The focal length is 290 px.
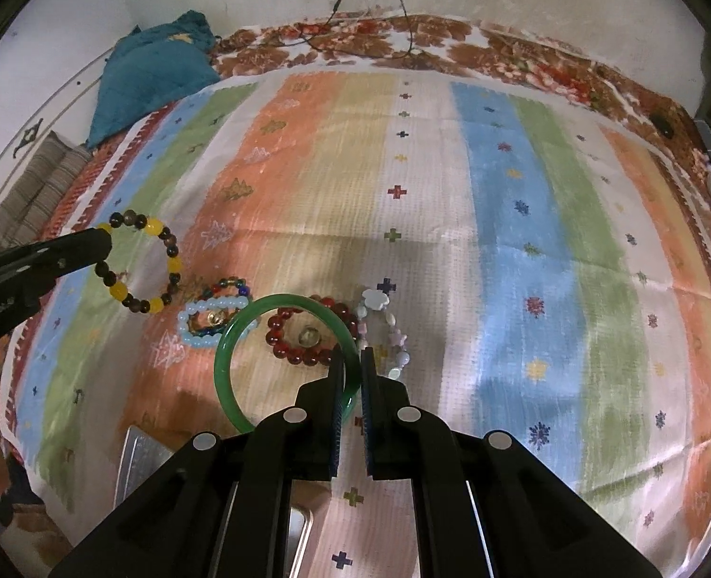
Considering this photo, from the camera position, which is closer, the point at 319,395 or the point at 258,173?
the point at 319,395

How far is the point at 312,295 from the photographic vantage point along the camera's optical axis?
0.823 feet

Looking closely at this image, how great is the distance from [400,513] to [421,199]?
0.933ft

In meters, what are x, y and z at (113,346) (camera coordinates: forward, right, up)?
(0.233, -0.265, -0.062)

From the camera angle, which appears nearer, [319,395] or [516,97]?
[319,395]

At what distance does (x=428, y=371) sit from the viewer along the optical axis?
21.1 centimetres

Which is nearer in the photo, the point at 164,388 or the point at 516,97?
the point at 164,388

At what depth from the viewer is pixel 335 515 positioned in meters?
0.16

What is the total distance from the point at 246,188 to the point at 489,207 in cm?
27.8

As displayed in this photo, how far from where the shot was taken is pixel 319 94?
1.352 ft

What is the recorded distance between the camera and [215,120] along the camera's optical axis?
41.6 centimetres

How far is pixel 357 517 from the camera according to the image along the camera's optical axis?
161 mm

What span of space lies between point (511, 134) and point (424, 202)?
0.22 metres

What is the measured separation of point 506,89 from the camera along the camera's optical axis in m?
0.42

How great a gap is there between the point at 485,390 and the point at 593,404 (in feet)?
0.38

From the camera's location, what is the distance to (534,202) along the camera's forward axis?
0.916 feet

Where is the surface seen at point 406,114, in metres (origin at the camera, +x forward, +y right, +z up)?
(0.367, 0.075, 0.255)
